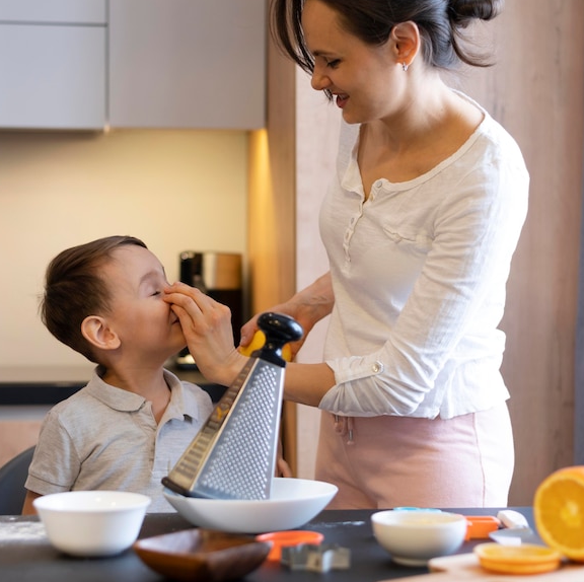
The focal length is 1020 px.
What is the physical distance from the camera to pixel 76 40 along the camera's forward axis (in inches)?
112

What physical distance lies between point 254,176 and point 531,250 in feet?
3.36

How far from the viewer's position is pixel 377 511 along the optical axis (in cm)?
115

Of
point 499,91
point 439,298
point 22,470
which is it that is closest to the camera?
point 439,298

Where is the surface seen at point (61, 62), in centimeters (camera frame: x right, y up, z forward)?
(-65, 64, 284)

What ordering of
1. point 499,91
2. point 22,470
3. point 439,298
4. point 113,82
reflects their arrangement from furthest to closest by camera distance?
point 113,82 > point 499,91 > point 22,470 > point 439,298

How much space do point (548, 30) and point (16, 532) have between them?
1.84 m

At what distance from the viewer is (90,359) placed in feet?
5.33

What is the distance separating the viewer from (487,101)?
240 centimetres

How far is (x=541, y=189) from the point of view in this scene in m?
2.42

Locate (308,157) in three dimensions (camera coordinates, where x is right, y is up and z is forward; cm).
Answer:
(4, 31, 235)

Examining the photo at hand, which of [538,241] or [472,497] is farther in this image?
[538,241]

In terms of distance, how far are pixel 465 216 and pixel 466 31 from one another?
43.3 inches

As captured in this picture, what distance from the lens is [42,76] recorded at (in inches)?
112

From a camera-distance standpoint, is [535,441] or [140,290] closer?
[140,290]

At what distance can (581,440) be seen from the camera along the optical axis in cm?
230

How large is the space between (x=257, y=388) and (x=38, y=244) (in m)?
2.36

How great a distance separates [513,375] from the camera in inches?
95.1

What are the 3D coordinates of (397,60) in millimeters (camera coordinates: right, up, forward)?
(150, 327, 1441)

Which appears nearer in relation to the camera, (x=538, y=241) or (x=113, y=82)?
(x=538, y=241)

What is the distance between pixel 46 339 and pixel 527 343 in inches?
61.9

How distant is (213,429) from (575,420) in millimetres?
1543

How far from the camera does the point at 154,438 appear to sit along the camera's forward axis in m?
1.49
